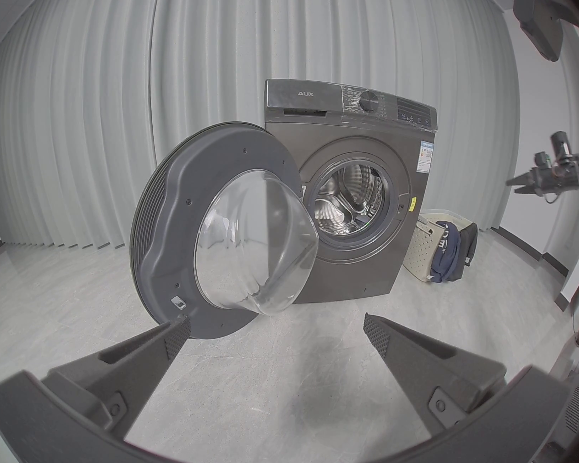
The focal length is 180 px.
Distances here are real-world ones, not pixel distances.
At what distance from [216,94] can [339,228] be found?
91.7 centimetres

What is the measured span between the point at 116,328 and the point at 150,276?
2.467 feet

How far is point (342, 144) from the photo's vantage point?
1.687ft

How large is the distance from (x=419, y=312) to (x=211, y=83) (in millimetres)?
1549

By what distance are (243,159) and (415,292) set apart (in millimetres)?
1052

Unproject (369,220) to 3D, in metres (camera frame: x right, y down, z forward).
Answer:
(0.327, -0.042, 0.732)

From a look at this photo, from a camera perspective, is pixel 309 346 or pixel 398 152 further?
pixel 309 346

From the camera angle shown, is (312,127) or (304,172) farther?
(304,172)

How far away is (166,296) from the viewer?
0.741ft

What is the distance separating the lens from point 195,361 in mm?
522

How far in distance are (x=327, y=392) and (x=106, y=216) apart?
5.292ft

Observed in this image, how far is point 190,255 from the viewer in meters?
0.25

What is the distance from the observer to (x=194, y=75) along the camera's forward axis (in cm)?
70.7

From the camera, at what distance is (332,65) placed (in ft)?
2.50

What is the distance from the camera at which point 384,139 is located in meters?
0.51

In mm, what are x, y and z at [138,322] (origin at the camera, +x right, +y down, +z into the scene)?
(-653, 411, 605)

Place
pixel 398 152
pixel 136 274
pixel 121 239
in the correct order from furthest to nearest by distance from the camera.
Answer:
pixel 121 239 > pixel 398 152 > pixel 136 274

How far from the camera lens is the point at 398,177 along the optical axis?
1.904 ft

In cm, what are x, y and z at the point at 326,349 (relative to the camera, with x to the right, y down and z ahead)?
(14.4, 43.7, 61.4)

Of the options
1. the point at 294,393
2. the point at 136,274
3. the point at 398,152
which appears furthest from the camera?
the point at 398,152

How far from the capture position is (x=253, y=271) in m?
0.28

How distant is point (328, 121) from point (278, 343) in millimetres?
764
